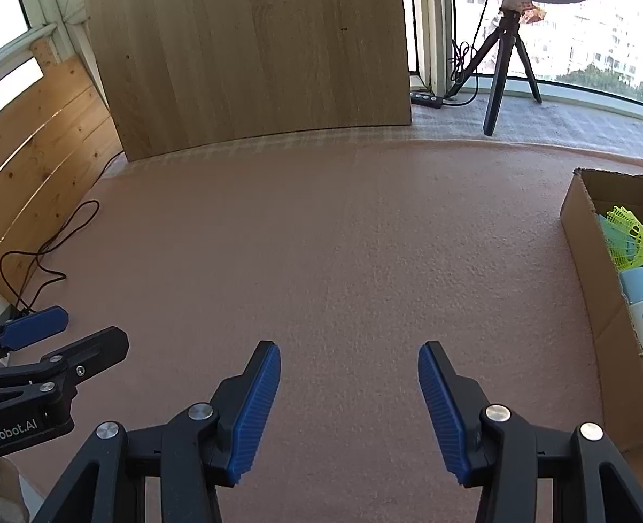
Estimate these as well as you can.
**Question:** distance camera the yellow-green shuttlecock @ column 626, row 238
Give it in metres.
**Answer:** 0.201 m.

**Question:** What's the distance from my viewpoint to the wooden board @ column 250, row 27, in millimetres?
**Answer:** 384 mm.

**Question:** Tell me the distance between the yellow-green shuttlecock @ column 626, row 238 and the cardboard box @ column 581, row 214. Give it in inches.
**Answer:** 2.1 in.

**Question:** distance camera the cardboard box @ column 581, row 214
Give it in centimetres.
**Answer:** 23.0 cm.

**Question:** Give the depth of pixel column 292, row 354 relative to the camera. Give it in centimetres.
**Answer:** 26.0 cm.

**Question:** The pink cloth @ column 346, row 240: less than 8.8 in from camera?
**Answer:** No.

